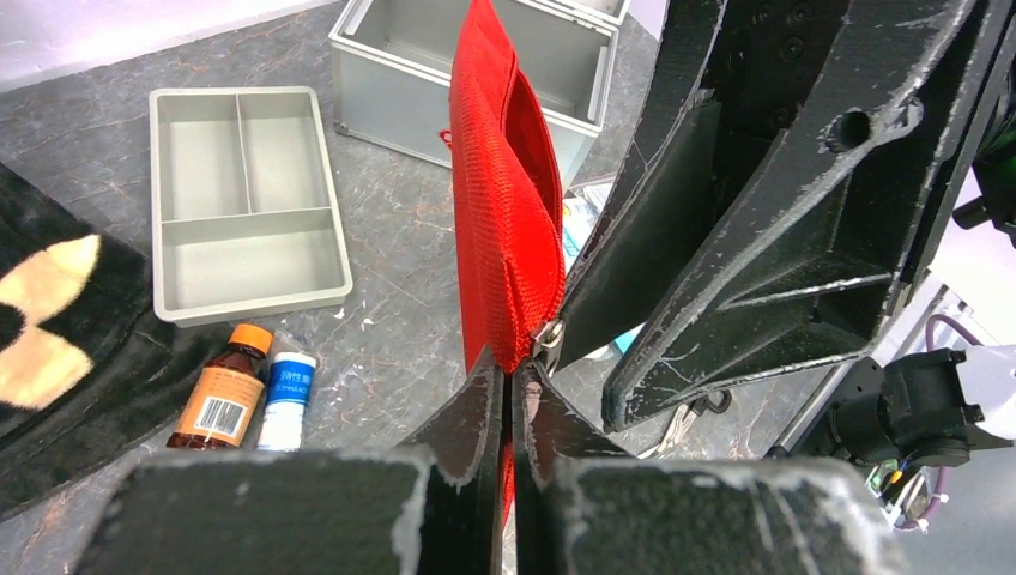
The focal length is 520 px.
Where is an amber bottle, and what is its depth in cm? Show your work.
Position in the image: (227, 392)
Edges: (199, 379), (254, 406)
Size in pixels = √((254 - 199)² + (406 - 379)²) = 61 px
Real size ≈ 4.2 cm
Distance from the camera = focal length × real size / size in pixels = 520 × 4.2 / 61 = 35.8 cm
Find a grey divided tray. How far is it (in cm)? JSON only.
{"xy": [248, 244], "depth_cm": 45.9}
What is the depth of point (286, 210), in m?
0.449
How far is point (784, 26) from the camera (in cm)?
12.7
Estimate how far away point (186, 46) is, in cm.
54.1
